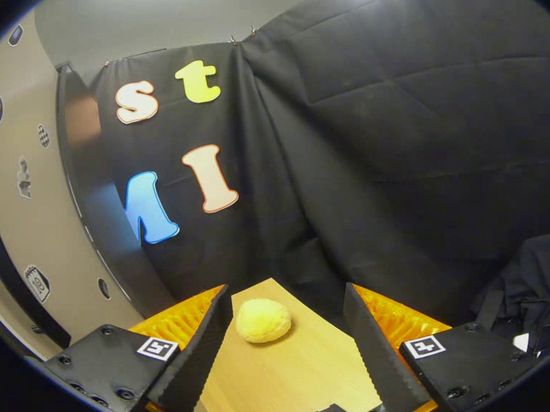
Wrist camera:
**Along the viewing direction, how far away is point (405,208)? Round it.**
Roughly 65 centimeters from the viewpoint.

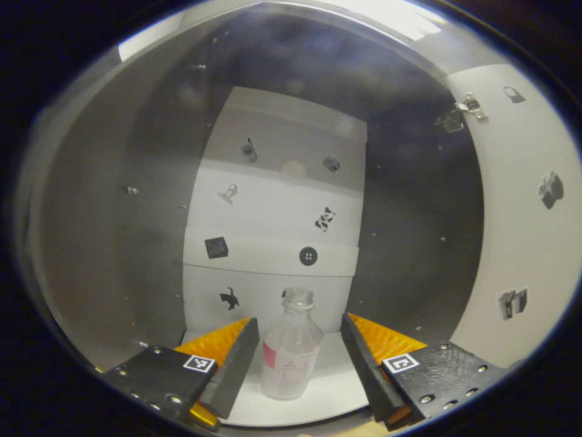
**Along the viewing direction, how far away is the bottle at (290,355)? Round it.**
Roughly 14 centimeters from the viewpoint.

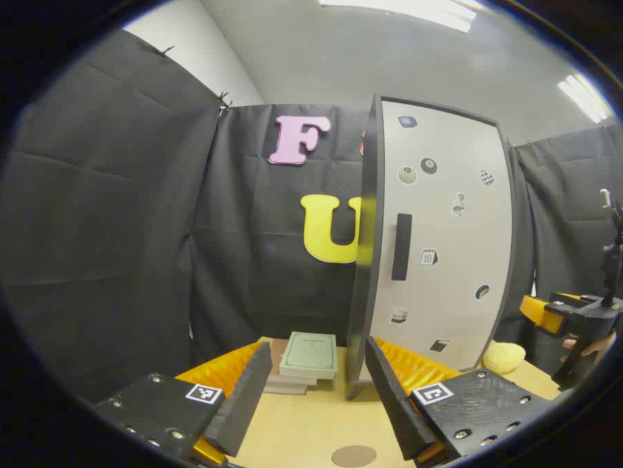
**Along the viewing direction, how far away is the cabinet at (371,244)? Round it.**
Roughly 47 centimeters from the viewpoint.

